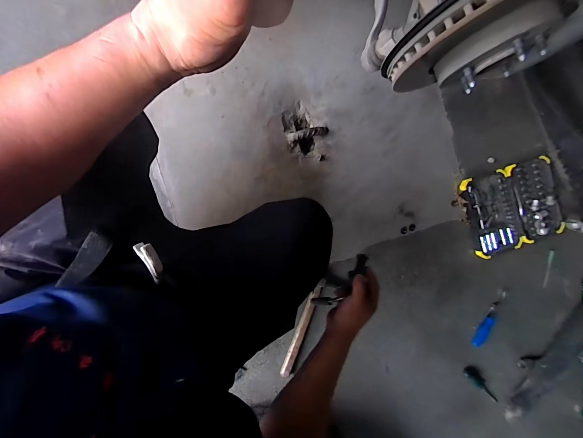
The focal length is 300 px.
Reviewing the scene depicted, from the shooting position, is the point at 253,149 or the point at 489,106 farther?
the point at 489,106

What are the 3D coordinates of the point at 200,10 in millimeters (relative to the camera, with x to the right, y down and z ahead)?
(-58, -132, 188)

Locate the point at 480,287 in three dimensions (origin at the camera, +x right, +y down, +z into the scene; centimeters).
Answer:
(60.8, 22.1, 95.1)

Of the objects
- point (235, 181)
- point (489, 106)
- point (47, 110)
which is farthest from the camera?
point (489, 106)

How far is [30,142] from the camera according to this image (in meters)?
0.22

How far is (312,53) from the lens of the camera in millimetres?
850

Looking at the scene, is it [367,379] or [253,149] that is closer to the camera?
[253,149]

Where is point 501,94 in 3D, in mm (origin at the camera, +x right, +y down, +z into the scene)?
(669, -397, 941)

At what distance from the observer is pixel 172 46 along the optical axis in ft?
0.68

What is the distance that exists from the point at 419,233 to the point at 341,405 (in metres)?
0.61

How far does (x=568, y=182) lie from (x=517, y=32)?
2.643 feet

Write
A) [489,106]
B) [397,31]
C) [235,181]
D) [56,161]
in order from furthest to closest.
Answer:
[489,106] → [235,181] → [397,31] → [56,161]

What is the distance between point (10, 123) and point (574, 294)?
1610 millimetres

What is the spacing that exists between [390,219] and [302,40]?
1.909ft

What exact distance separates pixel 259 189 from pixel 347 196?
252 mm

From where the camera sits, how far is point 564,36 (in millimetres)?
479

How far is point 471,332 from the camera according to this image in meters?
0.97

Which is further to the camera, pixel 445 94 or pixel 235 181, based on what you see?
pixel 445 94

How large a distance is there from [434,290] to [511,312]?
0.910ft

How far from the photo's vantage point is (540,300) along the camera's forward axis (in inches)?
39.53

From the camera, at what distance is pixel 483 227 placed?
938 mm

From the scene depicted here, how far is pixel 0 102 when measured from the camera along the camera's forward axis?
0.684 ft

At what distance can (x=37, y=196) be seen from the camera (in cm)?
26.4
